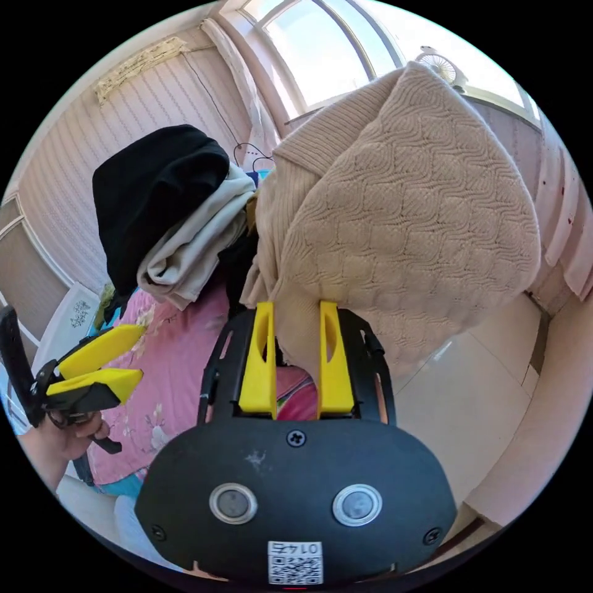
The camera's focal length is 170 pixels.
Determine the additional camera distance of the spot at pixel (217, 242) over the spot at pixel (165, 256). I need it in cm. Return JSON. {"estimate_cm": 9.1}
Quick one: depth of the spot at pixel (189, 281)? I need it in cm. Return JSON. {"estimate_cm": 33.5}
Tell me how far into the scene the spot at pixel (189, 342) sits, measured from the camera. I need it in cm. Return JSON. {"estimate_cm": 35.7}
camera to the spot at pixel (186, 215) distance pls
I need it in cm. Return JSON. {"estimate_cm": 24.0}
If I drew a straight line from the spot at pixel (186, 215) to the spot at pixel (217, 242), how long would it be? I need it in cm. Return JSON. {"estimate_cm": 10.0}
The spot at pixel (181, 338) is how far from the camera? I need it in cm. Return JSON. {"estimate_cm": 37.6}
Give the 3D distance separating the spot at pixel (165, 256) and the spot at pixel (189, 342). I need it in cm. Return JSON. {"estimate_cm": 20.8}
